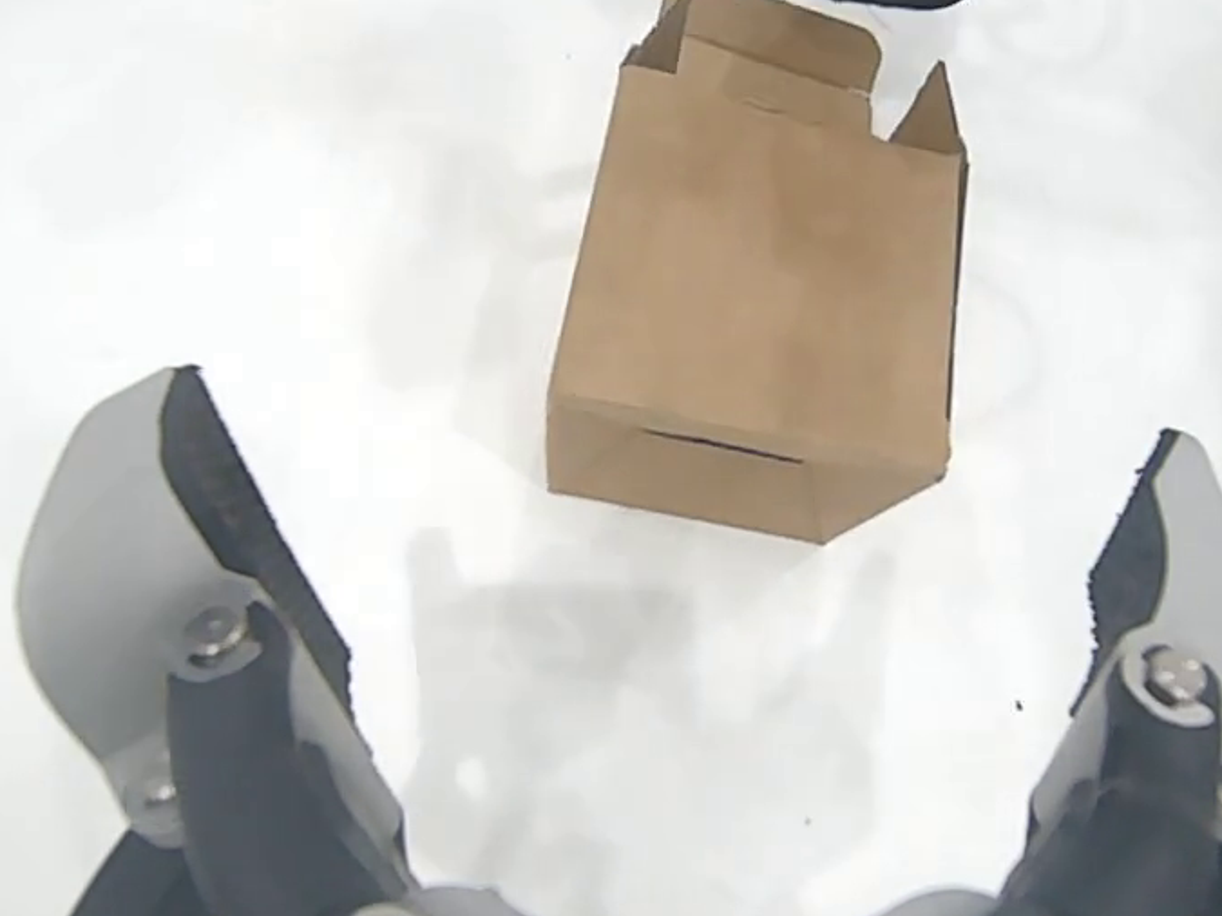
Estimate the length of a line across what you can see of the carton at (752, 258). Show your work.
Physical size ≈ 8.0 cm
Opposite edges: (586, 225), (958, 300)
Size in the image = √((958 − 586)² + (300 − 225)²) = 379 px
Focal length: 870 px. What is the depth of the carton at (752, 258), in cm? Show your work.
Distance = focal length × physical size / size in the image = 870 × 8.0 / 379 = 18.4 cm
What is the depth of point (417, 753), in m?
0.21
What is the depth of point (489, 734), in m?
0.21
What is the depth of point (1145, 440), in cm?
28.2
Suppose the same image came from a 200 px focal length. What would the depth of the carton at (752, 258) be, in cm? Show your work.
Distance = focal length × physical size / size in the image = 200 × 8.0 / 379 = 4.2 cm
